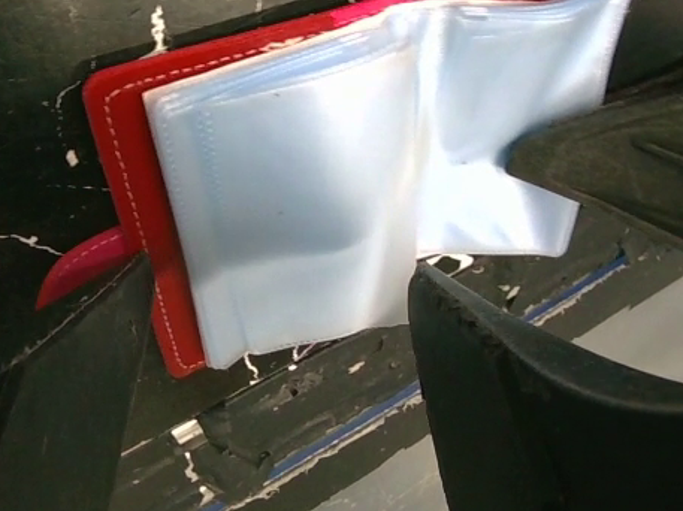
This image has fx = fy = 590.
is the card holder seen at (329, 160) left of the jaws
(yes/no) no
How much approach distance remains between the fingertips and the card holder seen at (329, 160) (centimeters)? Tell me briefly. 2 cm ahead.
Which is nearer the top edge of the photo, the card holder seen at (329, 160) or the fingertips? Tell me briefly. The card holder seen at (329, 160) is nearer the top of the photo than the fingertips.
